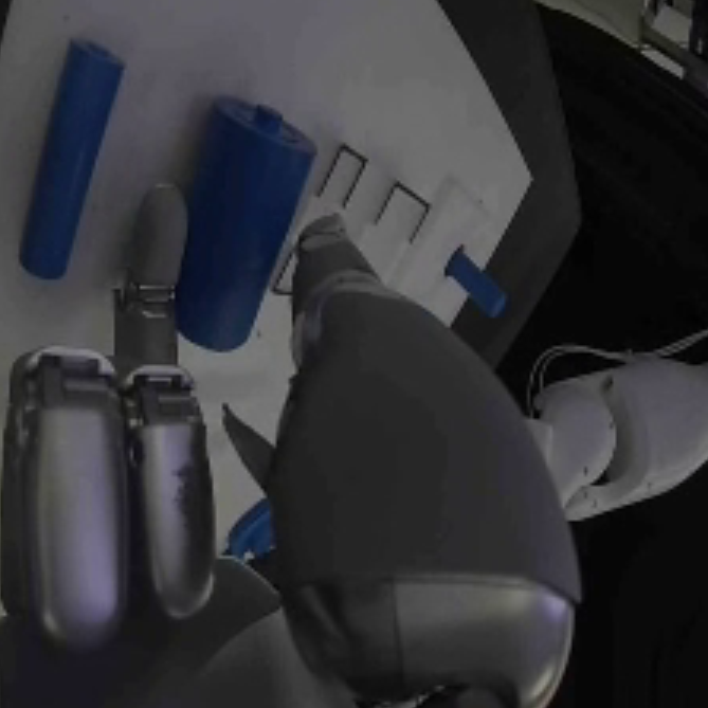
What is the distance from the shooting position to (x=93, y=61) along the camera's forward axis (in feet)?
0.240

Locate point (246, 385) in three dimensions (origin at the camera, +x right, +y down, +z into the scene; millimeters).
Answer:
(-53, 13, 209)

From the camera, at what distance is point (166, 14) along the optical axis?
9.1 cm

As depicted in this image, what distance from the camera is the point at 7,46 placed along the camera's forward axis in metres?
0.063

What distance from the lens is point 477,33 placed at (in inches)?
8.15

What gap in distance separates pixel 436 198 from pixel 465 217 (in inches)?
1.68

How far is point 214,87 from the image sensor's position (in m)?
0.114

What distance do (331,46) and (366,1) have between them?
0.85 inches

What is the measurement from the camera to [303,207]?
164 millimetres

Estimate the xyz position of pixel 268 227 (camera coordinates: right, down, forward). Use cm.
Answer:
(-2.4, -2.9, 11.7)

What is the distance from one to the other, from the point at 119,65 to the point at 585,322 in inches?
52.36

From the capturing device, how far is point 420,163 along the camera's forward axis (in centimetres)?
22.2

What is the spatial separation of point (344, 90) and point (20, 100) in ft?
0.384

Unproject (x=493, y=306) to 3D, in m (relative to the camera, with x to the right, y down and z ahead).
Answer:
(0.094, -0.024, 0.288)

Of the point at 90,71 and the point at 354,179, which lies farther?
the point at 354,179

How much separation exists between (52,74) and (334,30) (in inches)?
3.88

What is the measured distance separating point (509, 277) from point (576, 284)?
893 mm

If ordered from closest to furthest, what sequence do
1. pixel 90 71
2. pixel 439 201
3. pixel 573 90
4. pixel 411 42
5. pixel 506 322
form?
pixel 90 71 < pixel 411 42 < pixel 439 201 < pixel 506 322 < pixel 573 90

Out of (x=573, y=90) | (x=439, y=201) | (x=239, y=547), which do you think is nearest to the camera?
(x=439, y=201)

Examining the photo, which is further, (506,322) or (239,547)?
(506,322)

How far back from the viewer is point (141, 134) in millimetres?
103

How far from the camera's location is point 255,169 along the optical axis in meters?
0.109

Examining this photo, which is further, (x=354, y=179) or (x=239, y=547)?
(x=239, y=547)
